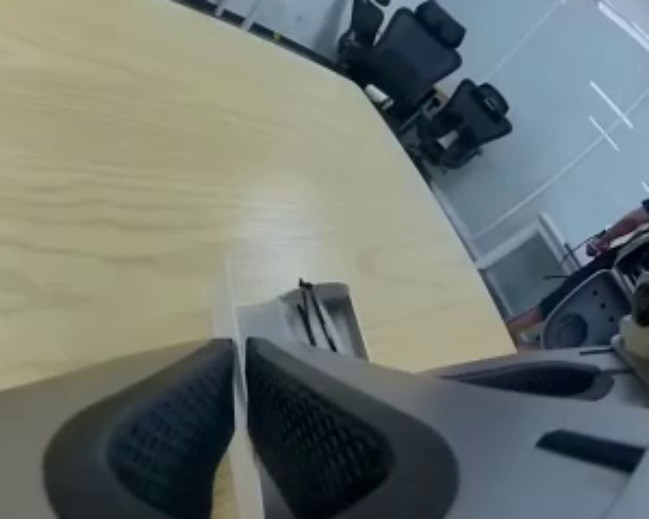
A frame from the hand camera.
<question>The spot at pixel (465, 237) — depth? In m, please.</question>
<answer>approx. 3.33 m</answer>
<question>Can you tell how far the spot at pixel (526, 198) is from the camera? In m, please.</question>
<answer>approx. 2.97 m</answer>
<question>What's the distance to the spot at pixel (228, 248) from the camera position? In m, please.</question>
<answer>approx. 0.19 m</answer>
